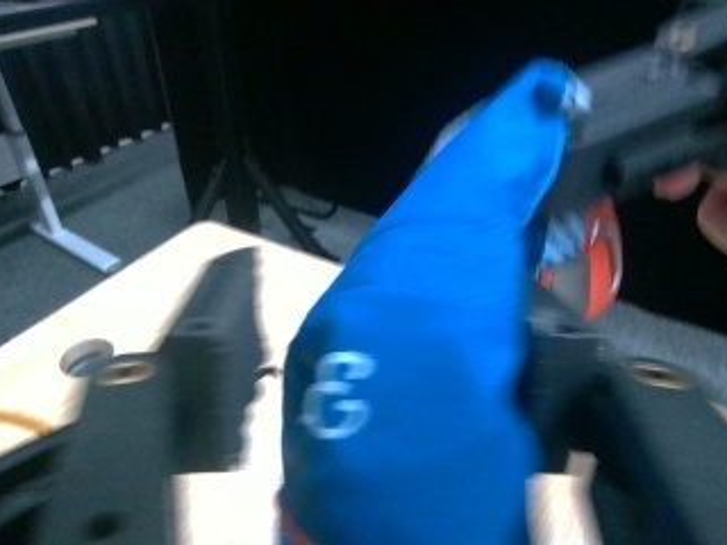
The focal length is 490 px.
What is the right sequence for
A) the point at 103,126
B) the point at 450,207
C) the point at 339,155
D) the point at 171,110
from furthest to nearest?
the point at 103,126
the point at 339,155
the point at 171,110
the point at 450,207

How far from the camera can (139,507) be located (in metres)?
0.051

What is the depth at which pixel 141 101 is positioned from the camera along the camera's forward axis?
2.285 meters

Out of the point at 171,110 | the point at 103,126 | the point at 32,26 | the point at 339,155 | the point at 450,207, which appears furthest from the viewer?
the point at 103,126

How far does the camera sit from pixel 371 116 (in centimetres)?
143.3

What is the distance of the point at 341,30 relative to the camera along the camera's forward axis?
52.13 inches

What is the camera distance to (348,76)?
1392 mm

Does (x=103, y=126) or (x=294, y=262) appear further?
(x=103, y=126)

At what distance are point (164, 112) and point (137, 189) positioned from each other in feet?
1.996

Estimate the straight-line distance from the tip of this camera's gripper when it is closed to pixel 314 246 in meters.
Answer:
1.493

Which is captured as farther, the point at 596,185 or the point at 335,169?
the point at 335,169

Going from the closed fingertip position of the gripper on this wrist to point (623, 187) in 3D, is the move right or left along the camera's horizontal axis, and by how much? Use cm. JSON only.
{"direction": "right", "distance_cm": 5.8}

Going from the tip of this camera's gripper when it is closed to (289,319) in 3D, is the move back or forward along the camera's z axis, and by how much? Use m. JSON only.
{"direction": "forward", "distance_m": 0.387}

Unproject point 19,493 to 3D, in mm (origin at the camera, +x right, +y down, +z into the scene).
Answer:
(-47, 31, 63)

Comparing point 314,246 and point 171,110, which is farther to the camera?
point 314,246

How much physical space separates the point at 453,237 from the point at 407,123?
1.363m

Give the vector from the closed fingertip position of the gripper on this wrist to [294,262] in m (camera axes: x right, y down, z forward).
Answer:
(-0.082, -0.020, 0.469)

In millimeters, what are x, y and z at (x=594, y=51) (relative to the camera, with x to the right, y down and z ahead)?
(485, -470, 1092)

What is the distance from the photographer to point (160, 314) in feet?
1.641

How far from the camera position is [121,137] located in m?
2.289

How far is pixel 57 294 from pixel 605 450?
1.709 m

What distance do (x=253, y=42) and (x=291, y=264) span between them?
1.147 m

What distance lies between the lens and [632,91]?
11.7 cm

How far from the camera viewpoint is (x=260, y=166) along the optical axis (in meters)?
1.567

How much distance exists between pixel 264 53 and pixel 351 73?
295mm

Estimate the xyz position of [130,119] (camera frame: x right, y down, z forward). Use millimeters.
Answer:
(-1128, -743, 2283)

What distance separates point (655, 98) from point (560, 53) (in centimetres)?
115.3
